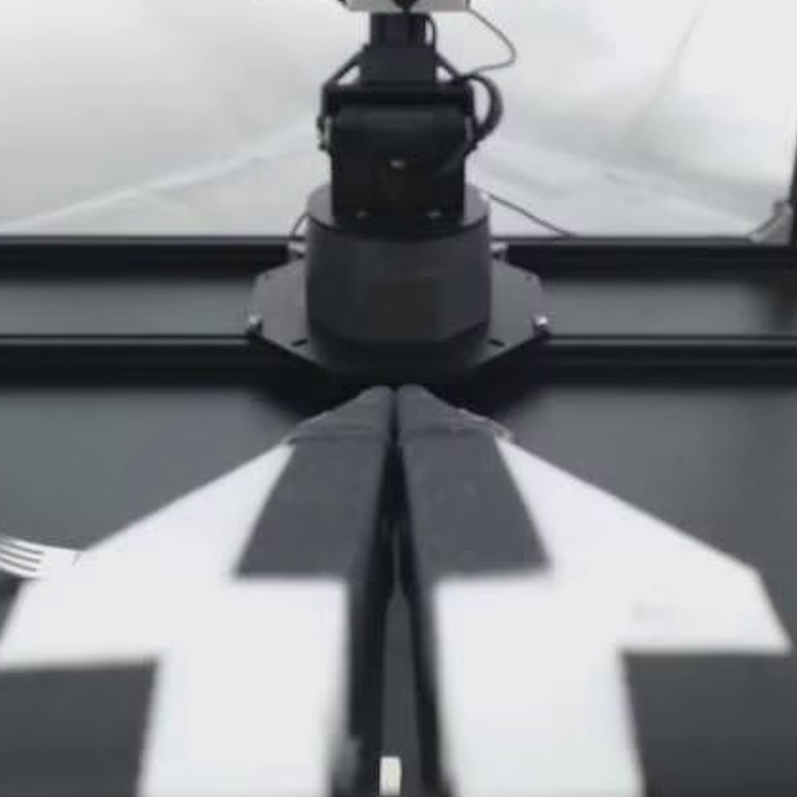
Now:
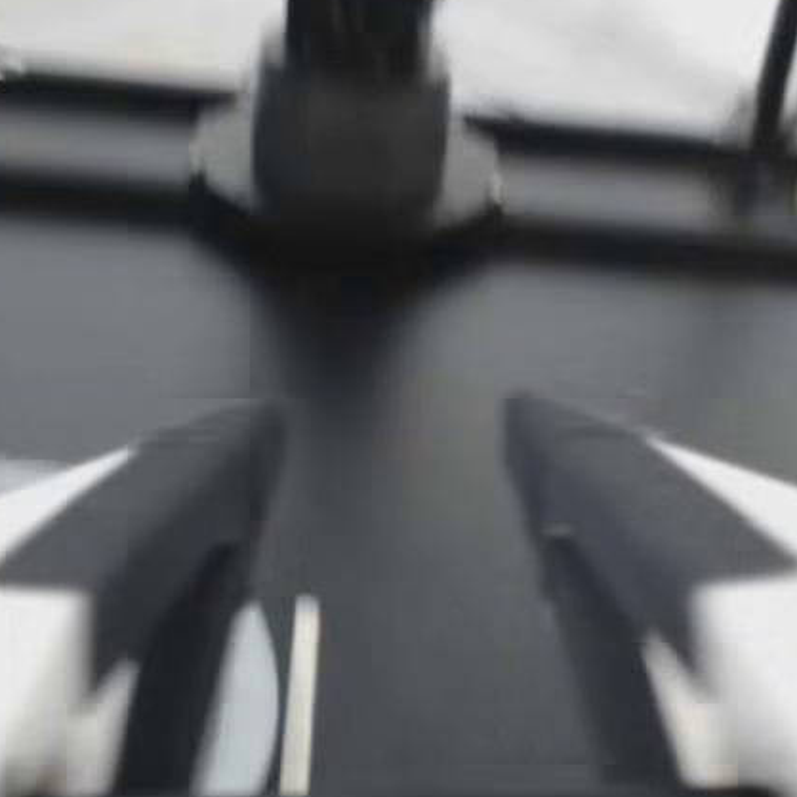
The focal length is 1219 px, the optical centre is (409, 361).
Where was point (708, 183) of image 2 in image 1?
[753, 293]
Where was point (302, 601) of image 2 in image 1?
[379, 753]
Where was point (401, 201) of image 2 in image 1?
[449, 338]
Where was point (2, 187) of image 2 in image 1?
[72, 354]
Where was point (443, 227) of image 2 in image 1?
[492, 355]
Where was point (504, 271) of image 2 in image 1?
[554, 396]
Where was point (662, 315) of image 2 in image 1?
[712, 428]
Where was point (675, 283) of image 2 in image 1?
[723, 393]
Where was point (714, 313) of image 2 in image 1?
[763, 422]
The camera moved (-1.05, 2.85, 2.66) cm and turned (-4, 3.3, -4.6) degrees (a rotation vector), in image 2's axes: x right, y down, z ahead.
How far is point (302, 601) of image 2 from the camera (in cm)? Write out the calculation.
Match in image 1: (379, 753)
Lens distortion: small
Corrected for the turn = (379, 753) rotated by (4, -3.3, 4.6) degrees = (282, 656)
Disparity in y = 656 - 601 = 55 px
Pixels from centre = 656 - 361 = 295 px
Depth = (focal length · move down - pixels from centre · move ahead) / disparity = (1219 · 2.85 - 295 · 2.66) / 55 = (3474.15 - 784.7) / 55 = 2689.45 / 55 = 48.9 cm
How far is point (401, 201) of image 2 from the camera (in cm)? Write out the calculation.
Match in image 1: (449, 338)
Lens distortion: small
Corrected for the turn = (449, 338) rotated by (4, -3.3, 4.6) degrees = (384, 253)
Disparity in y = 253 - 201 = 52 px
Pixels from centre = 253 - 361 = -108 px
Depth = (focal length · move down - pixels from centre · move ahead) / disparity = (1219 · 2.85 - (-108) · 2.66) / 52 = (3474.15 - (-287.28)) / 52 = 3761.43 / 52 = 72.3 cm
